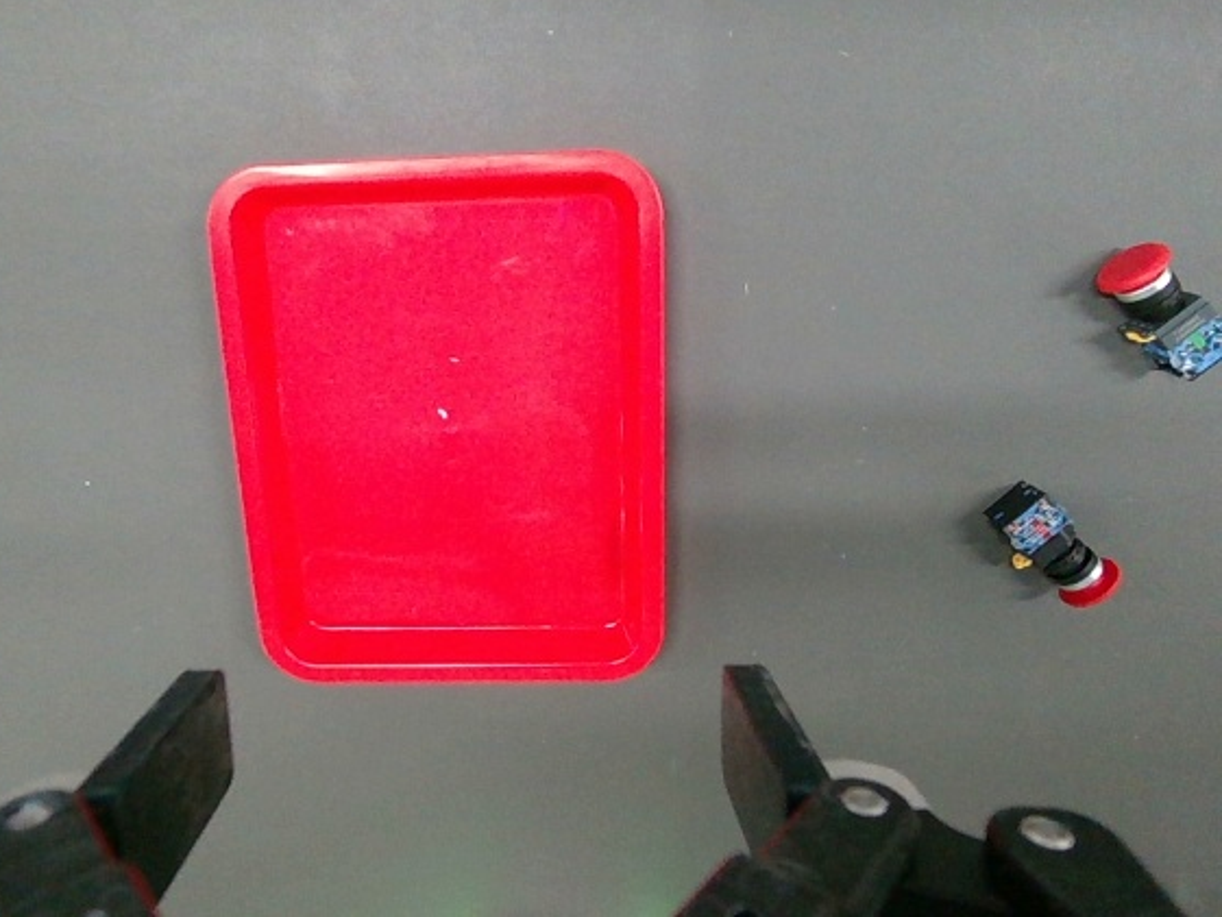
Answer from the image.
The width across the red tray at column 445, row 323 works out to 0.269 meters.
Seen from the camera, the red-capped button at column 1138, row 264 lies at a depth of 0.477 meters.
